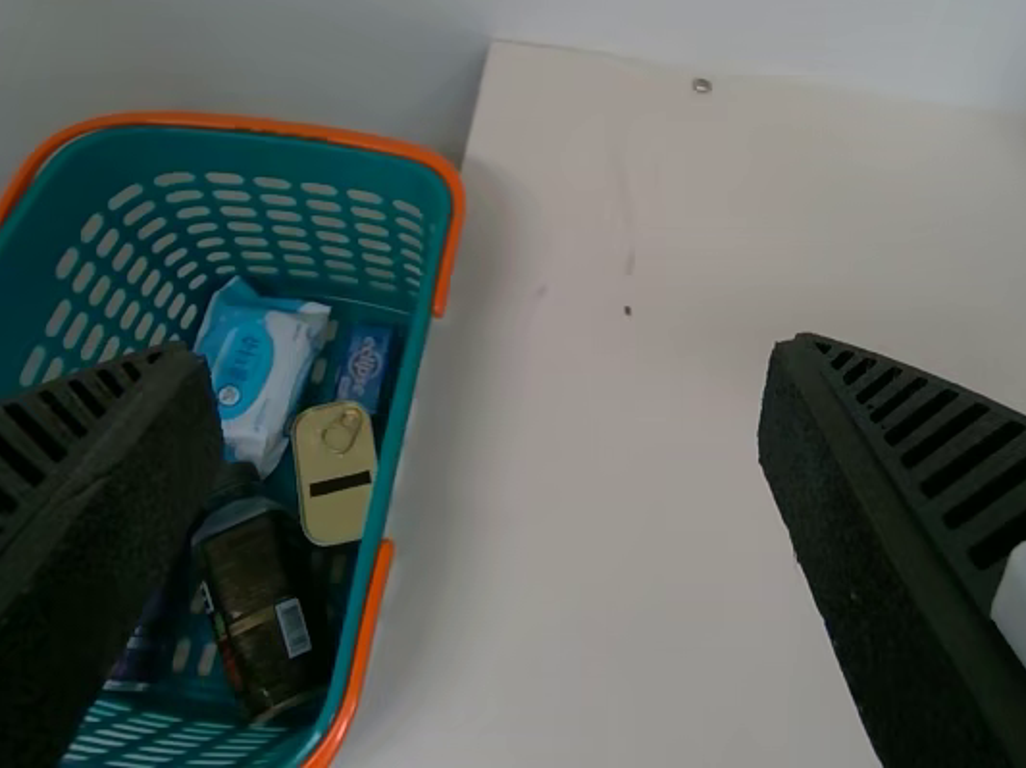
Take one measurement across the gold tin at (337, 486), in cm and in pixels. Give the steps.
Real span ≈ 9.9 cm
Edges: (328, 405), (344, 542)
Span in pixels = sqrt((344 - 328)^2 + (542 - 405)^2) = 138 px
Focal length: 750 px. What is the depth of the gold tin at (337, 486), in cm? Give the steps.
Distance from the camera = focal length * real span / span in pixels = 750 * 9.9 / 138 = 53.8 cm
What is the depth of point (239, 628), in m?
0.460
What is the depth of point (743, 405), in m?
0.468
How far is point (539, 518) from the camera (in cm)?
43.1
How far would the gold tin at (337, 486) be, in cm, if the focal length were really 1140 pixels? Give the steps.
Distance from the camera = focal length * real span / span in pixels = 1140 * 9.9 / 138 = 81.8 cm
